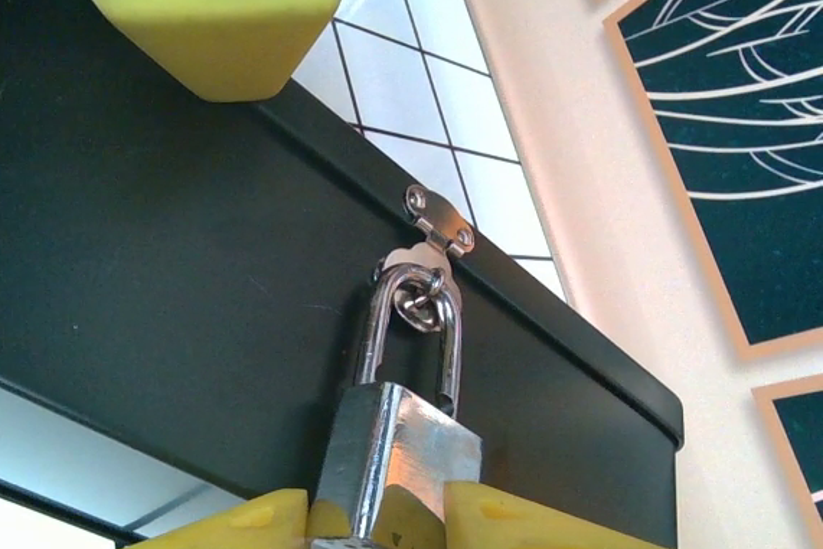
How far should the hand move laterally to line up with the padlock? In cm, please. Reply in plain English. From here, 0.3 cm to the right.
